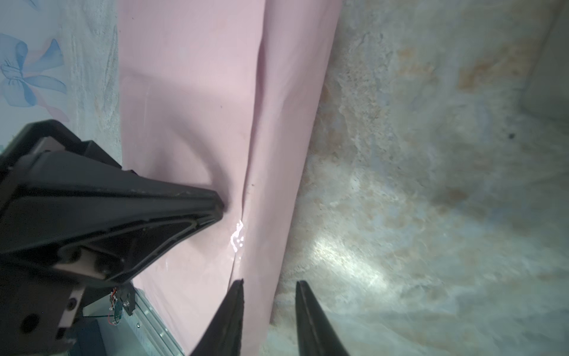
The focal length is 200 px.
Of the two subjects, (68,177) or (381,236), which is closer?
(68,177)

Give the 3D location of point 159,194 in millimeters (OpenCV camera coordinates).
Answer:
(-51, 7, 93)

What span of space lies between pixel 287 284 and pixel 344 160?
0.122 metres

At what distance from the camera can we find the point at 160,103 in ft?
0.414

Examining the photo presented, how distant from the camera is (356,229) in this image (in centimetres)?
14.6

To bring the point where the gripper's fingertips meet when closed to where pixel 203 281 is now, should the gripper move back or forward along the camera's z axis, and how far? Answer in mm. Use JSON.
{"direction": "forward", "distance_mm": 43}

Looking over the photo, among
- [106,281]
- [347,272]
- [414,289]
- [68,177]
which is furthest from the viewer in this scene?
[347,272]

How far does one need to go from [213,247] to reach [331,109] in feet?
0.392

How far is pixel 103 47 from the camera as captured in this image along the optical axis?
13.20 inches

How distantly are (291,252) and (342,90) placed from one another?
0.131 meters

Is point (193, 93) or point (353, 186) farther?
point (353, 186)

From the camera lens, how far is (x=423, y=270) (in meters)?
0.127

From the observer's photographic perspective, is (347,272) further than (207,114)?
Yes

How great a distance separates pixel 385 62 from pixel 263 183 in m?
0.103

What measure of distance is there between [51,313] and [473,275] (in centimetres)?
22.6

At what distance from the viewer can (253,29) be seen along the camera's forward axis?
0.079 m

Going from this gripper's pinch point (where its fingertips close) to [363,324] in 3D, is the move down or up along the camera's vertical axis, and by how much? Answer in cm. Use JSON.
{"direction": "down", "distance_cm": 5.6}

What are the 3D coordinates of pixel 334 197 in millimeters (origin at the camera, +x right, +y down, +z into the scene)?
(49, 14, 153)

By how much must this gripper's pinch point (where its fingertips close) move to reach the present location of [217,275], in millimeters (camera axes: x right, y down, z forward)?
(-32, 7, 33)

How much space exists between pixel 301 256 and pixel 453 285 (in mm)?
100

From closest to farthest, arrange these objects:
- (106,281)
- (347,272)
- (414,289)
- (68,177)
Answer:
(68,177) → (106,281) → (414,289) → (347,272)

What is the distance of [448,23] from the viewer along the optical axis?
0.342 ft

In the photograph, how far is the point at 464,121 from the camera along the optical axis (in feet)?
0.349

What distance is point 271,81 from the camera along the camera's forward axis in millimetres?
85

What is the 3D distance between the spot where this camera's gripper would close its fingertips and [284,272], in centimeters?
10.2

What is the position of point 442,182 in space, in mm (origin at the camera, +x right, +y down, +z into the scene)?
(100, 2, 115)

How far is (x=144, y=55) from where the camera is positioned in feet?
0.419
